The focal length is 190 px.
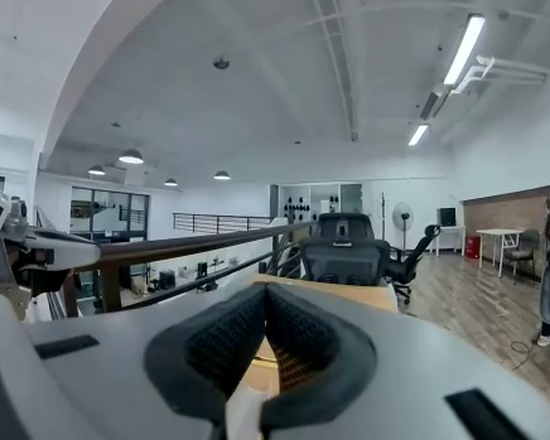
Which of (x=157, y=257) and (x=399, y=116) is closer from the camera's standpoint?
(x=157, y=257)

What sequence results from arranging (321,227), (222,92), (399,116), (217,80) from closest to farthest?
1. (321,227)
2. (217,80)
3. (222,92)
4. (399,116)

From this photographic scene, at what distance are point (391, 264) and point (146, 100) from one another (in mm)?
5293

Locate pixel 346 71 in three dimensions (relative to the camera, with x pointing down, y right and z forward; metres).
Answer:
(-2.389, 1.199, 2.430)

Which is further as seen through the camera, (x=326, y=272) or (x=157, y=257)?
(x=326, y=272)

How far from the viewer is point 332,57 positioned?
6.798 feet

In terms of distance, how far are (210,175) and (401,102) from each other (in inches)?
234.09

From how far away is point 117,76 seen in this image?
7.050 ft

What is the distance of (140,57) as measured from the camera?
6.214 feet

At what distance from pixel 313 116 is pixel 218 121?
7.823 ft

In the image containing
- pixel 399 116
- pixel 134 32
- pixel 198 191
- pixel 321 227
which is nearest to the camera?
pixel 321 227

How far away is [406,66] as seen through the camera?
206.0 centimetres

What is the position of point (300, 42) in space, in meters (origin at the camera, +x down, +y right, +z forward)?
(-2.422, 0.377, 1.928)

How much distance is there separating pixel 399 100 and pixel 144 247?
4612 mm

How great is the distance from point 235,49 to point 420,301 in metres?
4.353

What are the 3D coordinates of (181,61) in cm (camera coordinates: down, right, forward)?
(-244.2, -149.5, 216.0)

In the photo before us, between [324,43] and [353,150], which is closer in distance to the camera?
[324,43]

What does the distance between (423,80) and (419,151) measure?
245.8cm

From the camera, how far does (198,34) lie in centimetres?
170.2

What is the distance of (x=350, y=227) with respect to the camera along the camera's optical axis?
98.4 centimetres

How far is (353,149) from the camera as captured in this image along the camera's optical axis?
5020 millimetres

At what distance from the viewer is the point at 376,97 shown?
120.21 inches

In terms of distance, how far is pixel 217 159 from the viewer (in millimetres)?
6166
